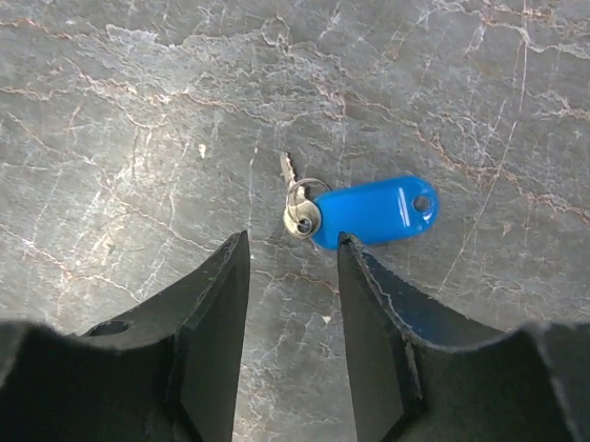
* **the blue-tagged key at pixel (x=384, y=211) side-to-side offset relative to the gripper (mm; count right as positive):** +32
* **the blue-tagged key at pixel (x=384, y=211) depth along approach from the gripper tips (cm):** 1.5
